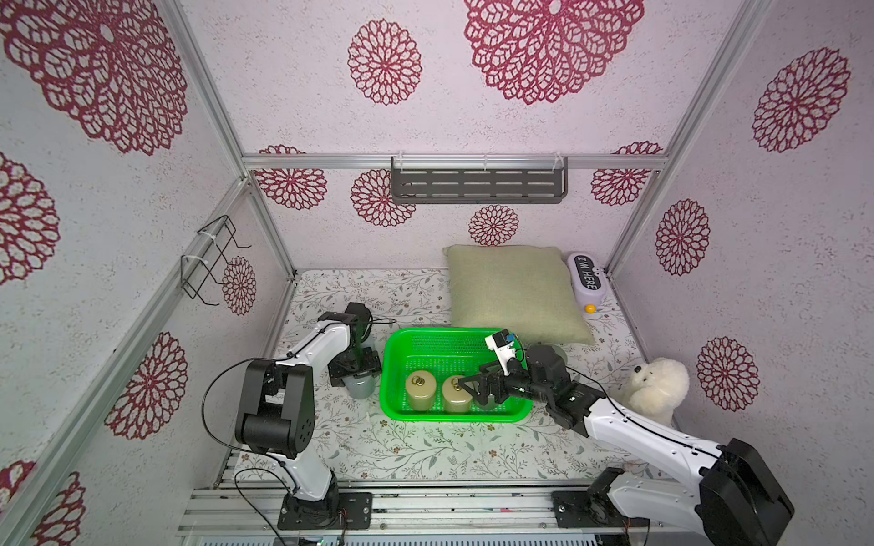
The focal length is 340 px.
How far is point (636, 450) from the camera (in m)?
0.523
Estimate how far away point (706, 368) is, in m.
0.855
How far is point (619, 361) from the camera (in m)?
1.005
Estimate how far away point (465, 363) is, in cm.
99.8
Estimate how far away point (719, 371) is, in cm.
81.3
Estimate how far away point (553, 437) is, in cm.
86.4
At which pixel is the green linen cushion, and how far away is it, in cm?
(525, 289), 100.9 cm
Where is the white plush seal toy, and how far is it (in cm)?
(655, 388), 74.0 cm
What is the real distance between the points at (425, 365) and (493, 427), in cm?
25.7
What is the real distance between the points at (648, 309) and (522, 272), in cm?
44.0
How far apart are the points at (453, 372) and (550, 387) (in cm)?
39.3
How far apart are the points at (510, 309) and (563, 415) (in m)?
0.414
